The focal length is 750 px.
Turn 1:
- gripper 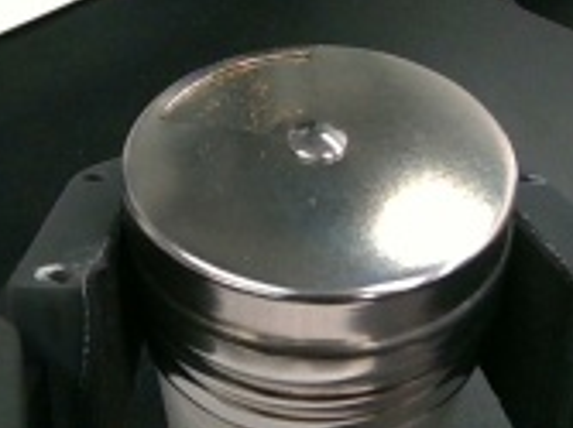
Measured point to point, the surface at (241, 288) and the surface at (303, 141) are 2 cm apart.
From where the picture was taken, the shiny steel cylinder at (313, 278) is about 6 cm away.
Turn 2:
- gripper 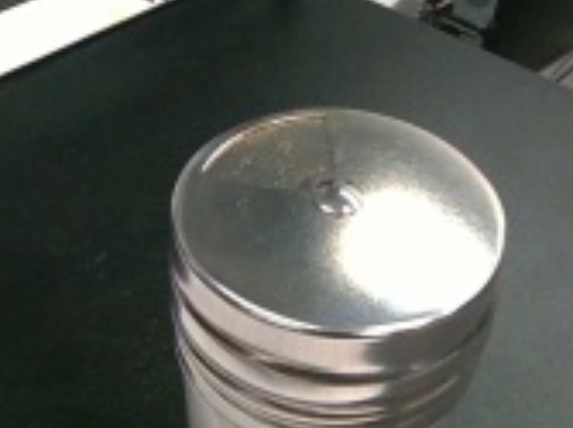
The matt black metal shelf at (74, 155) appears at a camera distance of 22 cm.
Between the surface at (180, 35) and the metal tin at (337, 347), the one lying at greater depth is the surface at (180, 35).
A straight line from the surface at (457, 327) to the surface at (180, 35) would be 21 cm long.
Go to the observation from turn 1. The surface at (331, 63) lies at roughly 8 cm from the camera.
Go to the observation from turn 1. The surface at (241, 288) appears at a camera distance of 6 cm.
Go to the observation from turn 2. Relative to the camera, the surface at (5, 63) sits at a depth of 52 cm.
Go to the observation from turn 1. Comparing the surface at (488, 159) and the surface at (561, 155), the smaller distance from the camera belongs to the surface at (488, 159).
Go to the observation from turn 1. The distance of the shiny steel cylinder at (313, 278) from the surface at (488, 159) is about 2 cm.
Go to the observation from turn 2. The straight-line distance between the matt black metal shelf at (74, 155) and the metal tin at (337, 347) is 16 cm.
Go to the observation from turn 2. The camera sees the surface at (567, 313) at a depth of 18 cm.
